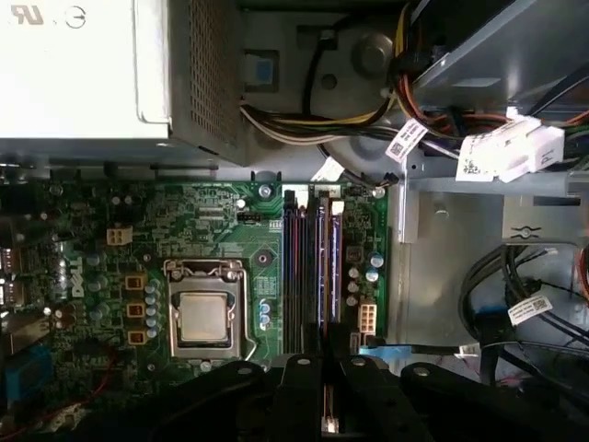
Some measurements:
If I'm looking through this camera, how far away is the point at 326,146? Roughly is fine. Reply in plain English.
That's 0.24 m.
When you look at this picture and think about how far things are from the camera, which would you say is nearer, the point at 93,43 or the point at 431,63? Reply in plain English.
The point at 93,43, I think.
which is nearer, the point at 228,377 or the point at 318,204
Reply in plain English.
The point at 228,377 is closer to the camera.
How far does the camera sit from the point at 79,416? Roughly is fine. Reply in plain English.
Around 0.25 m.
